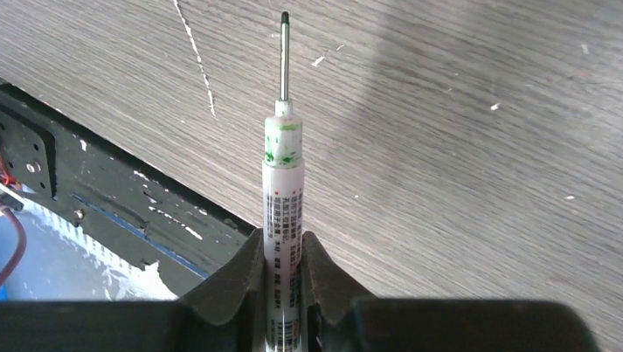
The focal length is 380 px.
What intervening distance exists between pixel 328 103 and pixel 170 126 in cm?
10.9

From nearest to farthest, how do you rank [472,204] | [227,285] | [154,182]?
[227,285] → [472,204] → [154,182]

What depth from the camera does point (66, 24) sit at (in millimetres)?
235

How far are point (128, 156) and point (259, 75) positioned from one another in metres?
0.136

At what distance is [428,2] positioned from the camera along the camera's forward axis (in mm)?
152

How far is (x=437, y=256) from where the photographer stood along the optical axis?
19.9 centimetres

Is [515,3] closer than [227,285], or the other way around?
[227,285]

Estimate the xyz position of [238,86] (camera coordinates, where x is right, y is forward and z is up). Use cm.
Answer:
(-3.9, 20.3, 4.8)

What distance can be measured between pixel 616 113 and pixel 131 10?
0.233 m

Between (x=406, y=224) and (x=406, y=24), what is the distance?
96 mm

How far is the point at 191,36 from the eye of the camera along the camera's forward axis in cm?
20.1

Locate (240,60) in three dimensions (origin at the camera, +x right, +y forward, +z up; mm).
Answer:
(-37, 196, 60)

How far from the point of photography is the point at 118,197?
0.291m

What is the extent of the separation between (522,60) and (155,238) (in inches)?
10.56

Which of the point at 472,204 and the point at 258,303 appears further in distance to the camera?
the point at 472,204

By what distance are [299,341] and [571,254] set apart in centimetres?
12.9

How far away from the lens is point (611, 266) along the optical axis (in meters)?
0.167

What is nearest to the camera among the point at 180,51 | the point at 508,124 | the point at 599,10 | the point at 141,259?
the point at 599,10

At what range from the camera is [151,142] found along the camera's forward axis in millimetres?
251

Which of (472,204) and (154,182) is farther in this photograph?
(154,182)

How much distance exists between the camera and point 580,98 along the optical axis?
0.478 feet

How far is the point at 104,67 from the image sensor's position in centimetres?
23.8

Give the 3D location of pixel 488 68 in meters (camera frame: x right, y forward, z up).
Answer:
(0.069, 0.153, 0.042)
